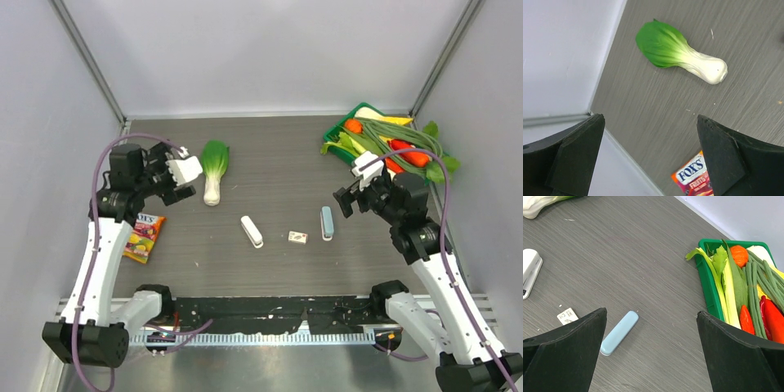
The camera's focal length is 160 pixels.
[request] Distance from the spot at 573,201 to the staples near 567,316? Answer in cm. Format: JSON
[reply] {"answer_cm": 33.4}
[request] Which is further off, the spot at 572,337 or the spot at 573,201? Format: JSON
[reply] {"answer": "spot at 573,201"}
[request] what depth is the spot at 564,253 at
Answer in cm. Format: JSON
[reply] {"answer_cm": 39.3}
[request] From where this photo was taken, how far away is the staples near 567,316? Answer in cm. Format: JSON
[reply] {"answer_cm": 33.4}
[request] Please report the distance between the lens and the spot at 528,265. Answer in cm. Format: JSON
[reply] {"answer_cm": 32.8}
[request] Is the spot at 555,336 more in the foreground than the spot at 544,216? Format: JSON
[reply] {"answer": true}
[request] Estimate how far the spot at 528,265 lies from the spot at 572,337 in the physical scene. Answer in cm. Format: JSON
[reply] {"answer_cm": 33.2}
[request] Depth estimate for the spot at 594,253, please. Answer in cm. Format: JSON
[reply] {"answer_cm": 41.4}
